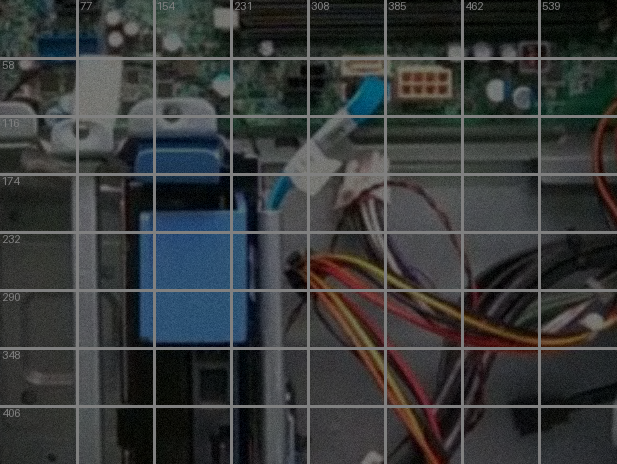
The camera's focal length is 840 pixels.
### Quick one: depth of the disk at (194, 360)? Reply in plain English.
Its depth is about 17 cm.

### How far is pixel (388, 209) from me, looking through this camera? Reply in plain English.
That's 32 cm.

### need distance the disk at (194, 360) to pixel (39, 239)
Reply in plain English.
I'd say 16 cm.

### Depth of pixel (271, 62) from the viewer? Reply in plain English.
Pixel (271, 62) sits about 30 cm away.

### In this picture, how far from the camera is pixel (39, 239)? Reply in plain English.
About 31 cm from the camera.

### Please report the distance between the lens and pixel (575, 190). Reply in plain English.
About 33 cm.

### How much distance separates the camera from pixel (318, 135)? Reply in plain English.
That's 26 cm.

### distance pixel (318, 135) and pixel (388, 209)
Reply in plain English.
My estimate is 7 cm.

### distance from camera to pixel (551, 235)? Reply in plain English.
The camera is 33 cm from pixel (551, 235).

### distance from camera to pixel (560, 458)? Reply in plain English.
The depth is 34 cm.

